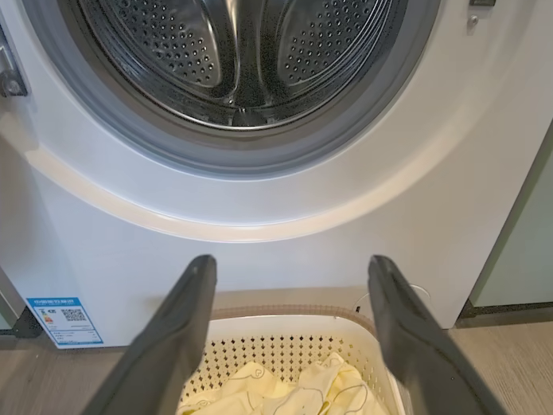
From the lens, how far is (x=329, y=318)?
472 millimetres

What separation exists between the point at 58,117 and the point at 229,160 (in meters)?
0.160

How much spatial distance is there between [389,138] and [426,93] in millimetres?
55

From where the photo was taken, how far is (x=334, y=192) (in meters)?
0.426

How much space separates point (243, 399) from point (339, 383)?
123 millimetres

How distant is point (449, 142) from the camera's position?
377 millimetres

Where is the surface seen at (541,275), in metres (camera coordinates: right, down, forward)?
(0.359, 0.092, 0.509)

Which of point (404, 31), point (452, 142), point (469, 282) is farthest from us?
point (469, 282)

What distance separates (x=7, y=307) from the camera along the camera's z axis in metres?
0.531

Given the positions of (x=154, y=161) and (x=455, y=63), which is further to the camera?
(x=154, y=161)

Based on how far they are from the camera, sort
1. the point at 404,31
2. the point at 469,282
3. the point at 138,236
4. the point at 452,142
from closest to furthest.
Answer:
the point at 404,31 < the point at 452,142 < the point at 138,236 < the point at 469,282

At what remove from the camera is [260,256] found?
46.6cm

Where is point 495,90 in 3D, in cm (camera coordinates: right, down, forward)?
(19.5, -10.4, 33.9)

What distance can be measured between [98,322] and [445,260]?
0.467m

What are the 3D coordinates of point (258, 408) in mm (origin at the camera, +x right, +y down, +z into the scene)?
(-21, 236, 458)

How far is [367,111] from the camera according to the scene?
36.9 centimetres

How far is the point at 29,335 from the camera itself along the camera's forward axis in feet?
1.958

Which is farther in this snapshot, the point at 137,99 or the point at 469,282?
the point at 469,282

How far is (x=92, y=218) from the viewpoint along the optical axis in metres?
0.421

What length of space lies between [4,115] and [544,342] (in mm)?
768

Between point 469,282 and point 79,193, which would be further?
point 469,282

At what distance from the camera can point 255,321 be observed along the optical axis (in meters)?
0.486

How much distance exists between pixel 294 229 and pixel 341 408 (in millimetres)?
193
